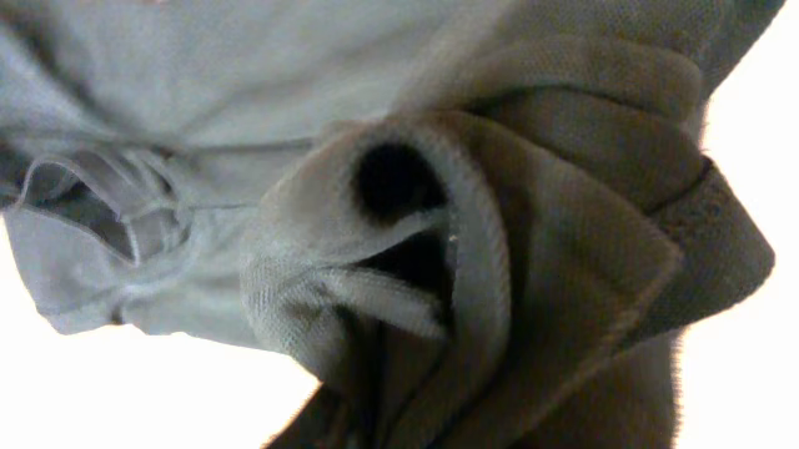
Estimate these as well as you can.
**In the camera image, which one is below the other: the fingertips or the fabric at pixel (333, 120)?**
the fingertips

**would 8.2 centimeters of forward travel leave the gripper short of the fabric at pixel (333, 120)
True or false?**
true

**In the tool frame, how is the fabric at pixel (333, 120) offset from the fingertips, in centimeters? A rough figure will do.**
3 centimeters left, 4 centimeters up, 12 centimeters forward

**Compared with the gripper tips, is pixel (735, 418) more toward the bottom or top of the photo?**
bottom

